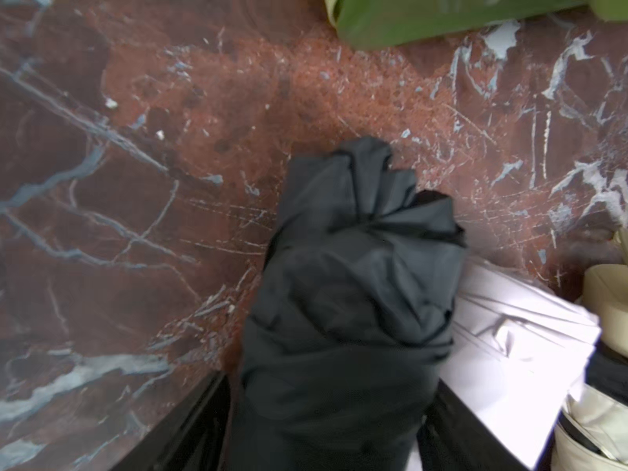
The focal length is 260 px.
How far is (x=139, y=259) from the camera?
0.09 metres

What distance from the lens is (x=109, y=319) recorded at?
91 mm

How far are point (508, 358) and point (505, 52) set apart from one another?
126 mm

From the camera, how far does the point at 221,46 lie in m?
0.09

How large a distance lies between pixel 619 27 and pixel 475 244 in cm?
14.0

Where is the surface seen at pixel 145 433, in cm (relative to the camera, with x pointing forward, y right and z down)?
(9.9, -6.3, 6.9)

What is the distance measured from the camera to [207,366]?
0.10m

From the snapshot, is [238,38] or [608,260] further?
[608,260]

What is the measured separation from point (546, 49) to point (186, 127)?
17.1cm

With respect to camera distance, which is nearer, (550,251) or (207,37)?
(207,37)

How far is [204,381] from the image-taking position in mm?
87

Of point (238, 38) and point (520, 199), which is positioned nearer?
point (238, 38)

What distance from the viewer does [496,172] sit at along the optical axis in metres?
0.13

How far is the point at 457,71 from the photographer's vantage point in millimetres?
116

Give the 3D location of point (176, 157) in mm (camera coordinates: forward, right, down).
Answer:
(91, -47, -25)

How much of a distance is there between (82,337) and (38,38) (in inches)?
3.40

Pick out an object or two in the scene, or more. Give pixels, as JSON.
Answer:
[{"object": "black umbrella", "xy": [351, 285]}]

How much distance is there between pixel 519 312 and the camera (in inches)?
3.40
